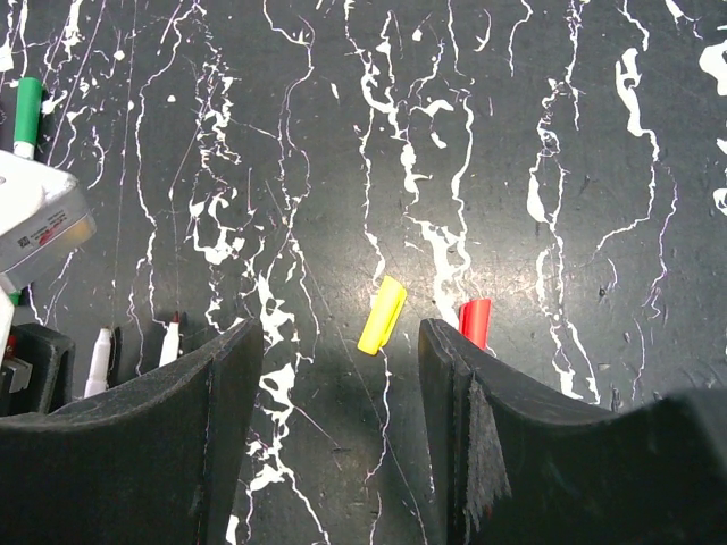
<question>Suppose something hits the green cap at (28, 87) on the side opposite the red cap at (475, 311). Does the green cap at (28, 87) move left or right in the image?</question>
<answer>right</answer>
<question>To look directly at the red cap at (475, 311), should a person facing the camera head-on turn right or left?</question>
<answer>left</answer>
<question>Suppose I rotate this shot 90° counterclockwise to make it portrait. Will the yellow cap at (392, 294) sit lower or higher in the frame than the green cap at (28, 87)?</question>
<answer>higher</answer>
